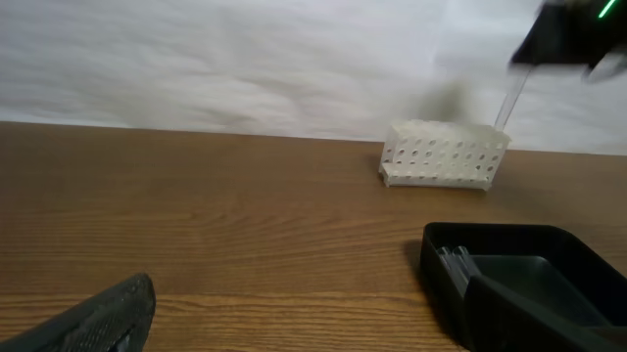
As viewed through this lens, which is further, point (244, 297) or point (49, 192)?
point (49, 192)

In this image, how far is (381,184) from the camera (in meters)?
0.508

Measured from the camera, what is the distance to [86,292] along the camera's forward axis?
287mm

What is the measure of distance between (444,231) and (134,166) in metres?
0.448

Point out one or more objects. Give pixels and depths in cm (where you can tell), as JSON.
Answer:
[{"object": "white wall", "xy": [217, 59], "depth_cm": 56.2}, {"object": "clear test tube", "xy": [508, 96]}]

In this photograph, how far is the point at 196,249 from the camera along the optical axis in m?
0.347

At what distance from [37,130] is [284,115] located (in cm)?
44.4

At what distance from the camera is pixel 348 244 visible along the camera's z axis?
0.375 m

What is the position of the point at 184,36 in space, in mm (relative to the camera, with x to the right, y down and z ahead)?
(-212, -242, 541)

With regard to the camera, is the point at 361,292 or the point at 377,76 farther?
the point at 377,76

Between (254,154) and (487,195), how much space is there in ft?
1.294

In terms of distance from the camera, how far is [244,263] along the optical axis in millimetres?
336

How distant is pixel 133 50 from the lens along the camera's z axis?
548 mm

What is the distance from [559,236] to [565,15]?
0.805 feet

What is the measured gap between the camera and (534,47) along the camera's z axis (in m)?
0.352

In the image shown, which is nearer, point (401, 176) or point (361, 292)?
point (361, 292)

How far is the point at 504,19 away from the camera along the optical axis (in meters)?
0.560

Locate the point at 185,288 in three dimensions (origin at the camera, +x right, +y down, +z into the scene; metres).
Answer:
(-0.116, 0.107, 0.301)
